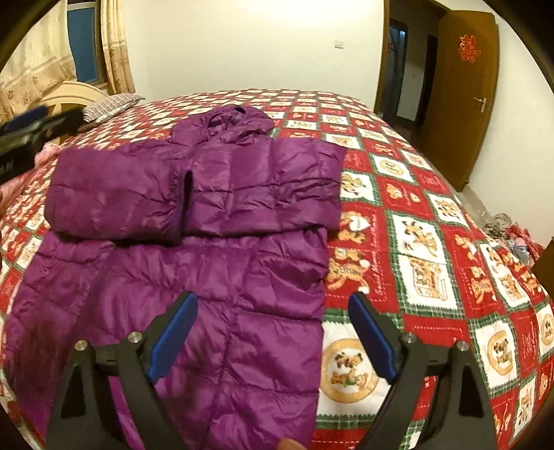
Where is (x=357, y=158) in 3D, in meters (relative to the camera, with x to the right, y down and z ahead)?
(0.164, -0.147, 0.355)

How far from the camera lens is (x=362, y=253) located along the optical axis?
20.0cm

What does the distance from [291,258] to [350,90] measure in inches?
85.68

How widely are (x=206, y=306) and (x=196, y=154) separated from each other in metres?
0.257

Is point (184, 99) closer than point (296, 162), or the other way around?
point (296, 162)

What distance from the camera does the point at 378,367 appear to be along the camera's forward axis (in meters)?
0.064

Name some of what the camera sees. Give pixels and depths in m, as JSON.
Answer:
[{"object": "patterned quilt", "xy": [433, 221], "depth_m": 0.238}]

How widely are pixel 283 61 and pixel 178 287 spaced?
83.57 inches

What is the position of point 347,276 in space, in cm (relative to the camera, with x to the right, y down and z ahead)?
(7.1, 3.6, 18.4)

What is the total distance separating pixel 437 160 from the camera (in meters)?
1.697

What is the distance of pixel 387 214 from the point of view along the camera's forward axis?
9.64 inches

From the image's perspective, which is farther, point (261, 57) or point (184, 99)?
point (261, 57)

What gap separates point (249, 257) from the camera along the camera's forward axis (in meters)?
0.182

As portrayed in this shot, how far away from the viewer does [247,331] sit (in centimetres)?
14.0

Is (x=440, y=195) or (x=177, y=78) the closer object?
(x=440, y=195)

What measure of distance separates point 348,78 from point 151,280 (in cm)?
223.9

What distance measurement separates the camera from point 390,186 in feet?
0.956

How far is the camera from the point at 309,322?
0.147 metres
